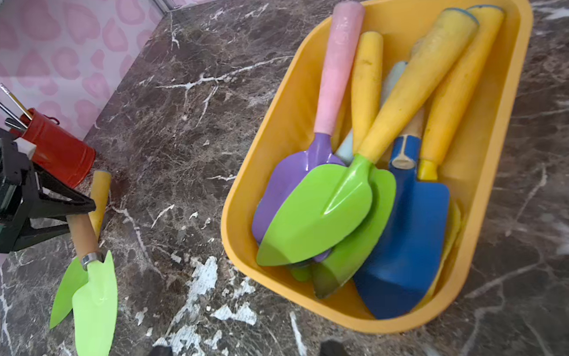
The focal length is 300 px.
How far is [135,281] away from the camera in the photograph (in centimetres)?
33.0

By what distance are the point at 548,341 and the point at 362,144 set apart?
0.150m

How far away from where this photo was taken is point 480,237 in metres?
0.224

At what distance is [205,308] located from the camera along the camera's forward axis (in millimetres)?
277

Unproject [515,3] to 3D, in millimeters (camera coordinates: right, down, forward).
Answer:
(145, -103, 221)

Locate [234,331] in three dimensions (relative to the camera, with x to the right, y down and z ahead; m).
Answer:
(-0.046, 0.128, 0.255)

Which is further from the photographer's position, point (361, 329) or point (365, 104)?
point (365, 104)

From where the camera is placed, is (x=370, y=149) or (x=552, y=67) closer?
(x=370, y=149)

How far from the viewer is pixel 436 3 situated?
26.1cm

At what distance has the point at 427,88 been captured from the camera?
22.1 centimetres

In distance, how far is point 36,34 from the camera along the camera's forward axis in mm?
521

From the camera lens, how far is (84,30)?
0.586 metres

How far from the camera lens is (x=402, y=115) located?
0.225 meters

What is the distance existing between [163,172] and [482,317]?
36.9 cm

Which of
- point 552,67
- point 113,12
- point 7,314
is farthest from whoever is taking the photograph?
point 113,12

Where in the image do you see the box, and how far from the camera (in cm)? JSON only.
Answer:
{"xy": [296, 112], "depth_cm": 29.0}

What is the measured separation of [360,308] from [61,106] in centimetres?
67.9

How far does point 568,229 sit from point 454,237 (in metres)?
0.062
